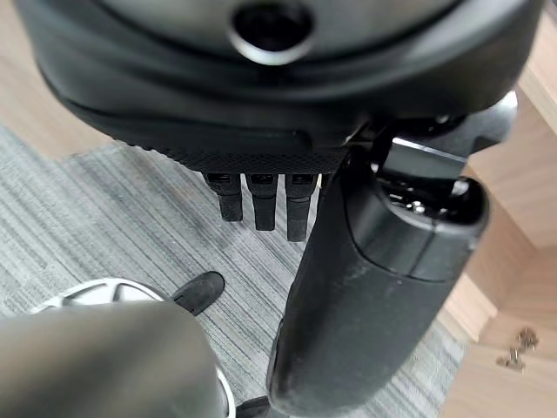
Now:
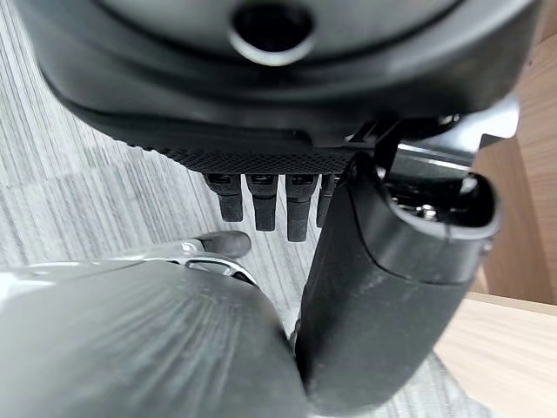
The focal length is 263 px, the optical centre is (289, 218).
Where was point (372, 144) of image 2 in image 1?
on the gripper
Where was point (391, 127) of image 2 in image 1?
on the gripper
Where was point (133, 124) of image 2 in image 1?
on the gripper
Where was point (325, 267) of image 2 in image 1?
on the gripper
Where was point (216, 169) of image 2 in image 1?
on the gripper
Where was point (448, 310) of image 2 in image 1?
on the gripper
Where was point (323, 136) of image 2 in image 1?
on the gripper
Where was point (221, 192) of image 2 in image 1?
on the gripper
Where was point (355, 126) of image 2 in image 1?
on the gripper
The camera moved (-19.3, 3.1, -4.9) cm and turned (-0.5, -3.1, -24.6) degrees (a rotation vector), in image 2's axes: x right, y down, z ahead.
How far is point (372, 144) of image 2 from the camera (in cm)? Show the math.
Same point in image 1: it moves with the camera, so can't triangulate
Depth by eye ≈ 6.6 cm
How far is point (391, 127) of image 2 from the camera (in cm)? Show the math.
Same point in image 1: it moves with the camera, so can't triangulate
Depth by eye ≈ 5.9 cm
